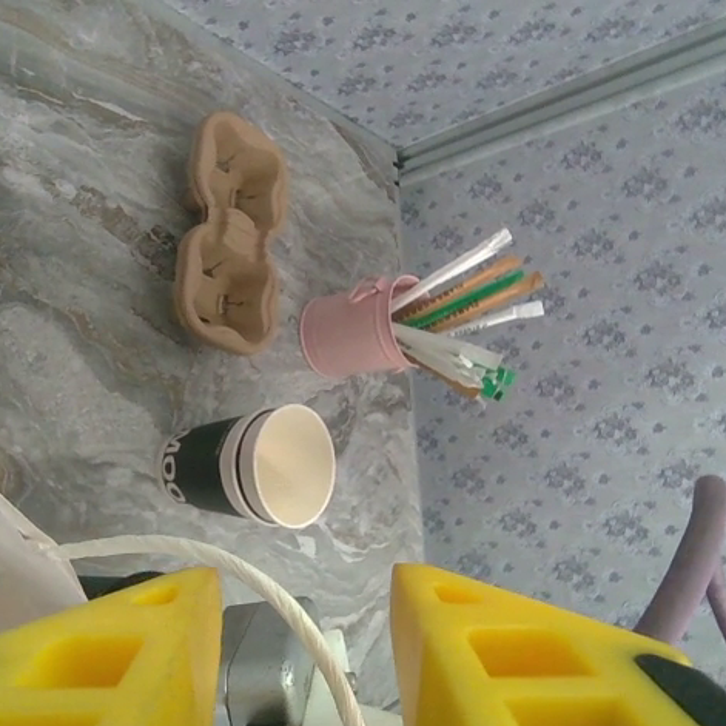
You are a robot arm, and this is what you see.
What's the forward offset of the cup seen at [275, 478] from the fingertips along the tool axis? Roughly is fine.
13 inches
